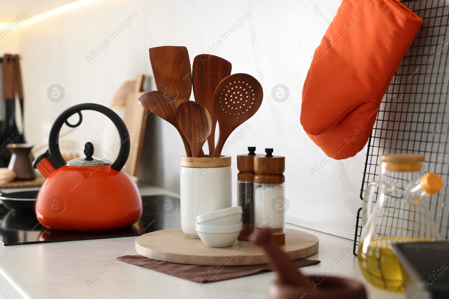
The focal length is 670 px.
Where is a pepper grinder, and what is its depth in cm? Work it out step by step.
Pixel: (270, 194)
Endpoints: (267, 148), (279, 245)
Size in the image = √((279 - 267)² + (245 - 148)²) = 98 px
Actual size ≈ 16.5 cm
Distance from the camera = focal length · actual size / size in the image = 670 · 16.5 / 98 = 112.8 cm
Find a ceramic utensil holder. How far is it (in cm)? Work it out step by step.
Pixel: (204, 189)
Endpoints: (186, 233), (221, 155)
Size in the image = √((221 - 186)² + (233 - 155)²) = 85 px
Actual size ≈ 15.2 cm
Distance from the camera = focal length · actual size / size in the image = 670 · 15.2 / 85 = 119.8 cm
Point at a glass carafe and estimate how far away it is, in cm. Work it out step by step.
Pixel: (395, 217)
Endpoints: (377, 287), (413, 155)
Size in the image = √((413 - 377)² + (287 - 155)²) = 137 px
Actual size ≈ 19.2 cm
Distance from the camera = focal length · actual size / size in the image = 670 · 19.2 / 137 = 93.9 cm
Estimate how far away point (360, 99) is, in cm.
106.5
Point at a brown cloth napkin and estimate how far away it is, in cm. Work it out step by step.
Pixel: (204, 271)
Endpoints: (116, 258), (320, 262)
Size in the image = √((320 - 116)² + (262 - 258)²) = 204 px
Actual size ≈ 32.3 cm
Distance from the camera = focal length · actual size / size in the image = 670 · 32.3 / 204 = 106.1 cm
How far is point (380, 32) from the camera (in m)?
1.05
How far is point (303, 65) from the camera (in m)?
1.35
